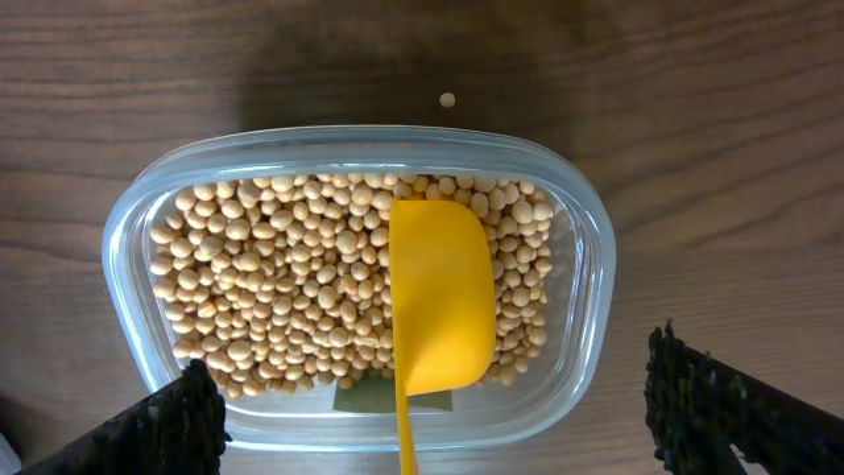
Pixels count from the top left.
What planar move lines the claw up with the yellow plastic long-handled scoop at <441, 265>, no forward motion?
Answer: 7 millimeters right, 7 millimeters up
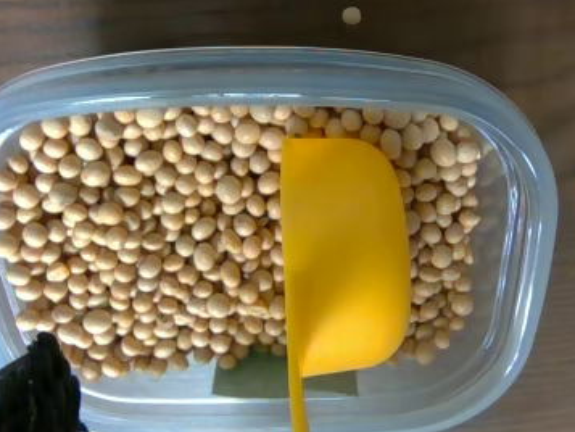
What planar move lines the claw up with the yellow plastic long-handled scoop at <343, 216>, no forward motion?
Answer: 7 millimeters right, 7 millimeters up
